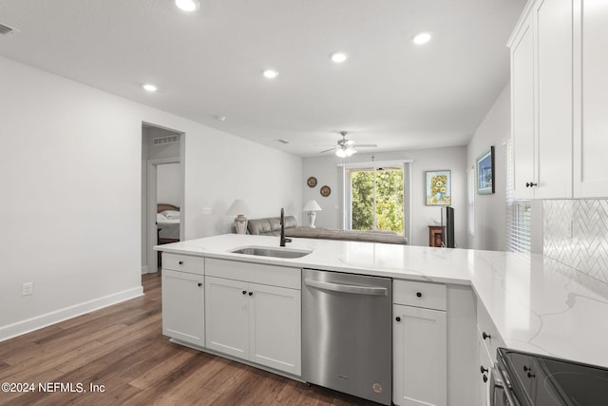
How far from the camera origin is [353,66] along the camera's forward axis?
262cm

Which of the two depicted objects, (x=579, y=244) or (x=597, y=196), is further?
(x=579, y=244)

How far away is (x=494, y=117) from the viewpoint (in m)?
3.54

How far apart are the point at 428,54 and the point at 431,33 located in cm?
32

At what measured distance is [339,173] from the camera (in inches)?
308

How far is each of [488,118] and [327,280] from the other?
12.2 feet

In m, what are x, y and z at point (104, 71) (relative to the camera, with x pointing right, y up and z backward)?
(-2.03, 1.33, -2.79)

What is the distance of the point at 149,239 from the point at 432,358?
484cm

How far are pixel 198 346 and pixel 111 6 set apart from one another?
2.63 m

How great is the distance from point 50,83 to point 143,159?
6.93 feet

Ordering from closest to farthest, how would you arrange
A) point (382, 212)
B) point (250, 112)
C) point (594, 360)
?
point (594, 360) → point (250, 112) → point (382, 212)

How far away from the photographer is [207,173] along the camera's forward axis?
187 inches

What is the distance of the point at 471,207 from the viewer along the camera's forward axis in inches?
226

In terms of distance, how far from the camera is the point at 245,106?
148 inches

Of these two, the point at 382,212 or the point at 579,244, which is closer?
the point at 579,244

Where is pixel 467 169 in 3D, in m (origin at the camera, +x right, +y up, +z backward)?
(3.75, 0.76, -6.27)

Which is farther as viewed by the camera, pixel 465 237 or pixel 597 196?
pixel 465 237

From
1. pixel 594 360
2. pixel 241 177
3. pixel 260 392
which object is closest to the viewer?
pixel 594 360

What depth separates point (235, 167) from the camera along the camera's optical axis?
546 cm

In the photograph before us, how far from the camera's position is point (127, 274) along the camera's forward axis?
3.60m

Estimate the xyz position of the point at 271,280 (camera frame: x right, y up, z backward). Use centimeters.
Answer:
(-23, -55, -195)

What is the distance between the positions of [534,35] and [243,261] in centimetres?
214

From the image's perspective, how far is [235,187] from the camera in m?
5.48
